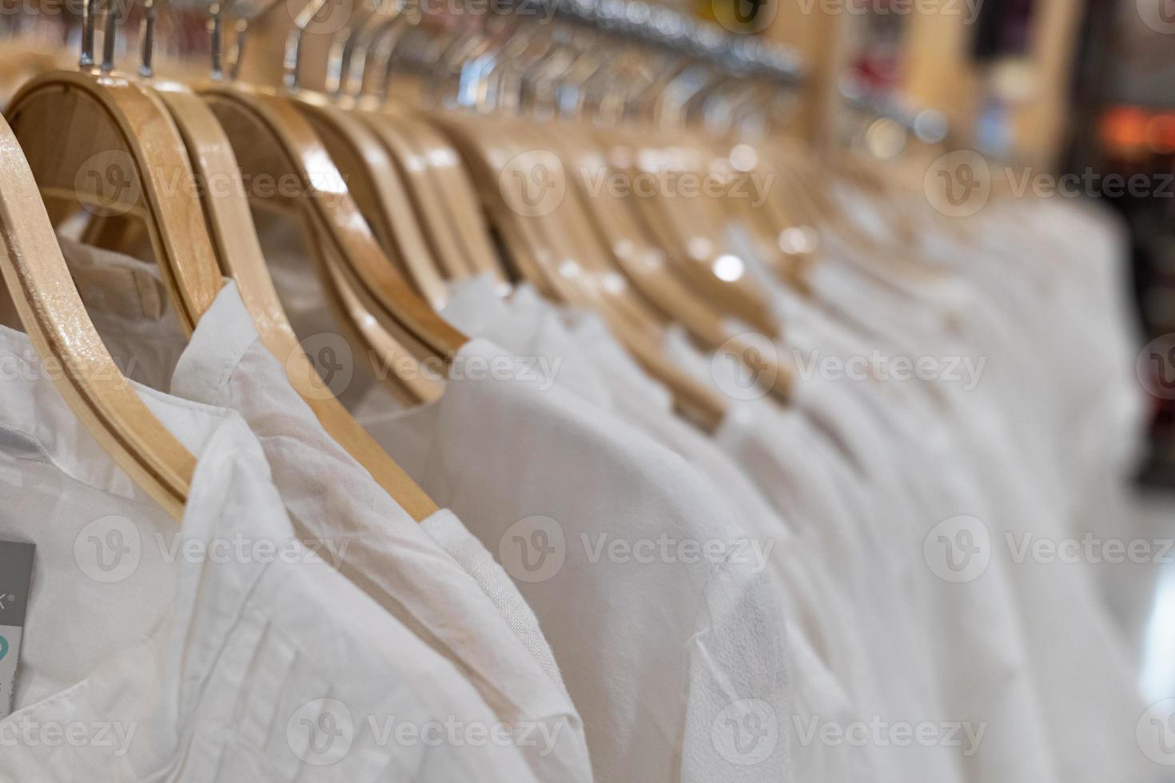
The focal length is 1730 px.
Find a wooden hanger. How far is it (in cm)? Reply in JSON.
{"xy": [264, 295], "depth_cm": 53.1}
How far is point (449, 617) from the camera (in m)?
0.457
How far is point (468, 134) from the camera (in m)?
0.707
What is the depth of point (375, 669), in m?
0.427
